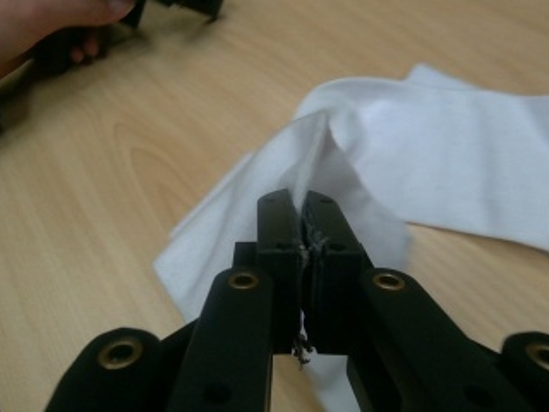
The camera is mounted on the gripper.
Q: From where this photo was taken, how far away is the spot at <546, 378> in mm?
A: 54 millimetres
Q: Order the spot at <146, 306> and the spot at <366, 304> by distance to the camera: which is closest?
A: the spot at <366, 304>
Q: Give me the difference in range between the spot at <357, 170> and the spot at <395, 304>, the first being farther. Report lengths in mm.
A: 147 millimetres
